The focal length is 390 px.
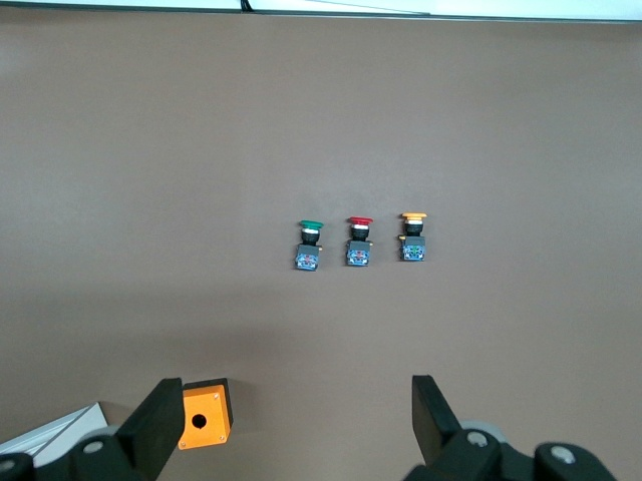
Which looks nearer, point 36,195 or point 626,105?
point 36,195

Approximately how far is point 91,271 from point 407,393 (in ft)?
1.827

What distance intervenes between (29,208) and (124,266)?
0.571 ft

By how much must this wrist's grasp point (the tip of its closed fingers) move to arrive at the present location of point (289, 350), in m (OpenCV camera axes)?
(-0.045, 0.119, 0.477)

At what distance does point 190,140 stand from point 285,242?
0.224 m

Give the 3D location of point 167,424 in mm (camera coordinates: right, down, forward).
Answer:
(-54, 63, 133)

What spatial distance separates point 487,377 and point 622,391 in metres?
0.245

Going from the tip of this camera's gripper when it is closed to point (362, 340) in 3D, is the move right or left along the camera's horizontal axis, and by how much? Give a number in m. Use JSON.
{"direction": "right", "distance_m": 0.076}

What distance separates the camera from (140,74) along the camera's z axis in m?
0.616

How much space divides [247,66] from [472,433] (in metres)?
0.639

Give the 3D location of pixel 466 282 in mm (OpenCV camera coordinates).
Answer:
(242, 67, 652)

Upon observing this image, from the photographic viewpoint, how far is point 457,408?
658 mm

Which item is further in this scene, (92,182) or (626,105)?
(626,105)

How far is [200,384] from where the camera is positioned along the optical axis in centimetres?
63.0

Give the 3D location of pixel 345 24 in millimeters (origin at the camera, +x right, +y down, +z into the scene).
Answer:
(36, -356, 630)

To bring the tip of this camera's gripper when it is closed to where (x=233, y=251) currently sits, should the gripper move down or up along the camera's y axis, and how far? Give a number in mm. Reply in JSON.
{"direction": "up", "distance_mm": 45}

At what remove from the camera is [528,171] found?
0.652 m

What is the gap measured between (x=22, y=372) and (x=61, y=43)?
1.735 ft

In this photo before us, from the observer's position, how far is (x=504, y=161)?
25.55 inches

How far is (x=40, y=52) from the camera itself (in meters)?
0.607

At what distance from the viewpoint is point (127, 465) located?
9.2cm

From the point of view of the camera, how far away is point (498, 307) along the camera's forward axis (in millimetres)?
656

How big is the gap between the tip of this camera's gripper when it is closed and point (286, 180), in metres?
0.498

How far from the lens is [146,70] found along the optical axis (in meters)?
0.616
